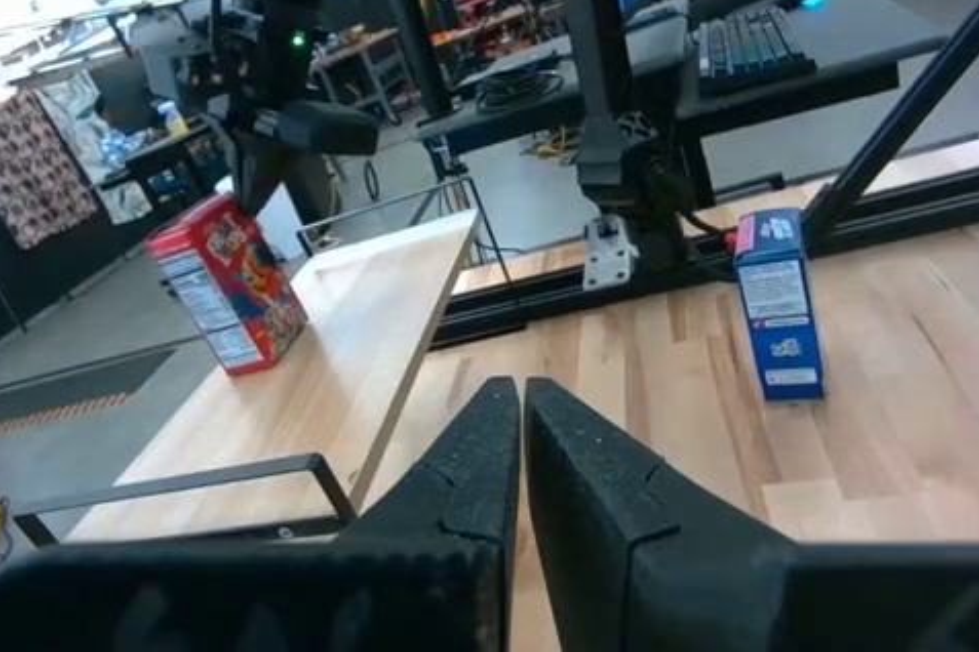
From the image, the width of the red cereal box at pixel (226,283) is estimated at 79 millimeters.
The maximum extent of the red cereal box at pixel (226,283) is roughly 127 millimeters.
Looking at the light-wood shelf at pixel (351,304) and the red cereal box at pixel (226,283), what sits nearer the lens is the red cereal box.
